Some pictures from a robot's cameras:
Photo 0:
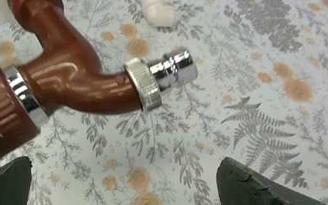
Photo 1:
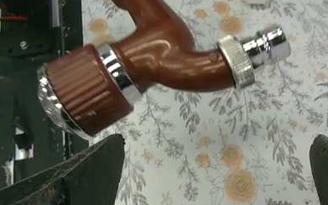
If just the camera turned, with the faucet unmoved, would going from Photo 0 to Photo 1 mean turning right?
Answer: no
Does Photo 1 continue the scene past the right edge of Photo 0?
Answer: no
